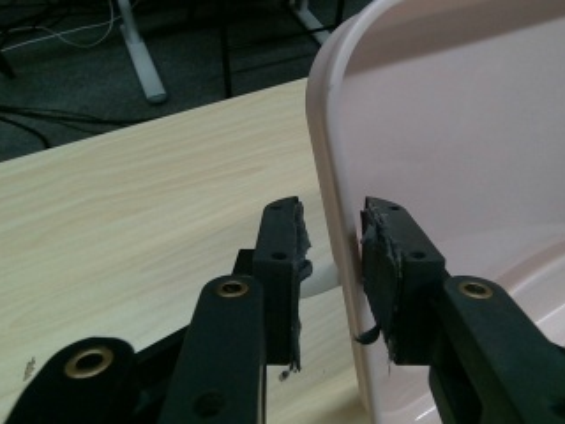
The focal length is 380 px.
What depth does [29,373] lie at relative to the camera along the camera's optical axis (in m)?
0.280

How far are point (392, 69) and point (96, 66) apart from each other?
166.2cm

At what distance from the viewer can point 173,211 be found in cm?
36.4

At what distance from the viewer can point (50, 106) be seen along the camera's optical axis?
4.521 ft

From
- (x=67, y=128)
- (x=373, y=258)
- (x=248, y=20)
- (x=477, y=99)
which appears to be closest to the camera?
(x=373, y=258)

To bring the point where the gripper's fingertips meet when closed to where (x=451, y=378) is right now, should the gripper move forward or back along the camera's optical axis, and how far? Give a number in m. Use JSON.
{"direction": "back", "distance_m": 0.047}

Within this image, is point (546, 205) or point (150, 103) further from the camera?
point (150, 103)

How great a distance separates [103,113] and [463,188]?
1.428 m

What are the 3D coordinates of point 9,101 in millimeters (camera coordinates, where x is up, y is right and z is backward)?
(389, -960, -1386)

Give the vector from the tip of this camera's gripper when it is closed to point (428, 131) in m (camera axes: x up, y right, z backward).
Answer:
(0.040, 0.044, -0.039)

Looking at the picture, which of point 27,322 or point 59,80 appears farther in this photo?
point 59,80

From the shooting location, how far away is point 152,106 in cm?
139.3

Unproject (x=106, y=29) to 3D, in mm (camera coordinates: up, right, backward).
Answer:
(779, -747, -1659)

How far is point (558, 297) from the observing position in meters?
0.198

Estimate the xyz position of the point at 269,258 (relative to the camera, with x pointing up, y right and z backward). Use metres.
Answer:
(-0.010, -0.003, -0.080)

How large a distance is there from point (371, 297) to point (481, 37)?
0.119 metres

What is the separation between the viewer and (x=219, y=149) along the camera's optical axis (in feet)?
1.355

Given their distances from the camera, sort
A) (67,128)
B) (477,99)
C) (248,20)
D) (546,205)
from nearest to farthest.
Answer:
1. (477,99)
2. (546,205)
3. (67,128)
4. (248,20)

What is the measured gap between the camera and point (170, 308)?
0.310 meters

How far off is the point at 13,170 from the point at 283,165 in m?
0.268

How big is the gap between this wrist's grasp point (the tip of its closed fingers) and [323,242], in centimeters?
23.9

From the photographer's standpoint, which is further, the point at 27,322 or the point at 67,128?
the point at 67,128

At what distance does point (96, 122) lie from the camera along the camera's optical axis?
4.390ft

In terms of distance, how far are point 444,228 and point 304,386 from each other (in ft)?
0.562

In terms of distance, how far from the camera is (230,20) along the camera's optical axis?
1723 mm

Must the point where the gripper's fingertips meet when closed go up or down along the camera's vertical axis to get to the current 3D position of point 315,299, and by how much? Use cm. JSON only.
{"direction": "down", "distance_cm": 6.5}

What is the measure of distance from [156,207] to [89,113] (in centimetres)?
118.8
